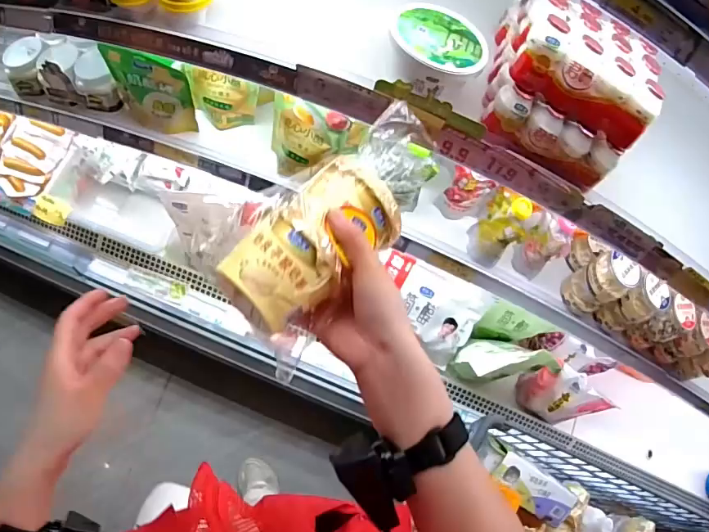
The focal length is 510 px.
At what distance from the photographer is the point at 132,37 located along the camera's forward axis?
1.942 feet

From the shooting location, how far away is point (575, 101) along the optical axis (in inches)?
20.15

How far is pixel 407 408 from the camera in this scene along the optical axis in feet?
1.11

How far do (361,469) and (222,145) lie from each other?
70.9 cm

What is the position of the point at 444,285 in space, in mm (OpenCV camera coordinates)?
(186, 38, 1035)

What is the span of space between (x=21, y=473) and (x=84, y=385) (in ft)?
0.26

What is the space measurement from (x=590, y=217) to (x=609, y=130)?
141mm

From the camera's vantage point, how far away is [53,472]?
291 mm

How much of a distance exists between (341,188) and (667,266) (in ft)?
1.76

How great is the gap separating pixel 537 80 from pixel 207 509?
58.0 centimetres

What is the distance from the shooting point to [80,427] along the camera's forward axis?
0.30 m

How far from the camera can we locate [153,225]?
113.3cm

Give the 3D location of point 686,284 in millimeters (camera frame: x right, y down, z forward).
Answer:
(505, 9, 637)

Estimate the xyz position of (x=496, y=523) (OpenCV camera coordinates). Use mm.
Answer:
(110, 176, 318)

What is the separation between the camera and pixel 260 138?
894 mm

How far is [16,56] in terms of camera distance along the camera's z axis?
29.74 inches

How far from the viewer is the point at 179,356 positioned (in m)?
1.33
